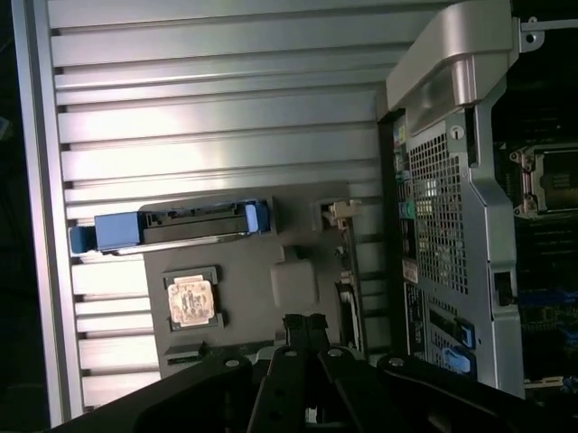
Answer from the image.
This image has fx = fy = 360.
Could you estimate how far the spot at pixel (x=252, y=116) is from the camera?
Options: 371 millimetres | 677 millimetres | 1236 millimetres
371 millimetres
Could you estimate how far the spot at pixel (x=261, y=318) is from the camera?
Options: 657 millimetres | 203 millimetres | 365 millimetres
365 millimetres
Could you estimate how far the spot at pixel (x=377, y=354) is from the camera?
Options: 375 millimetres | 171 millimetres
375 millimetres
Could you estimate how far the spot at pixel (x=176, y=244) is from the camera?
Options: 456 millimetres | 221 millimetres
221 millimetres
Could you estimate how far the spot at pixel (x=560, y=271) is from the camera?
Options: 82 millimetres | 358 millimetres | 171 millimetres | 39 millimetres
358 millimetres
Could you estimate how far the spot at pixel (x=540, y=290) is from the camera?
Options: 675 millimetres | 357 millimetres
357 millimetres
